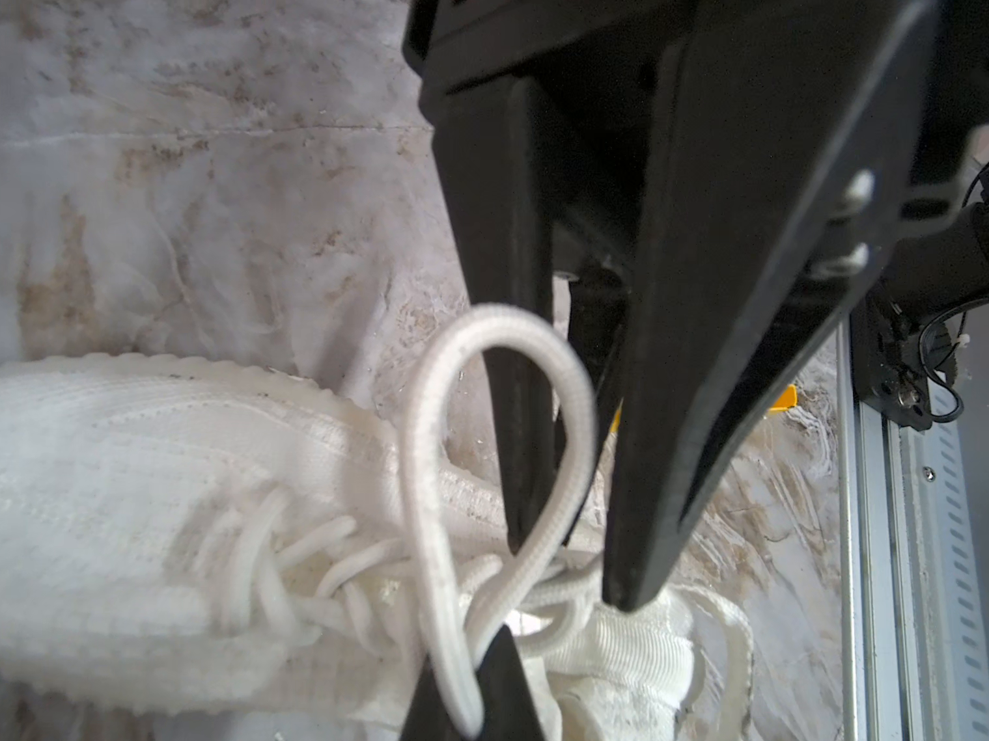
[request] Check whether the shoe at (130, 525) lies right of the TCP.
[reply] No.
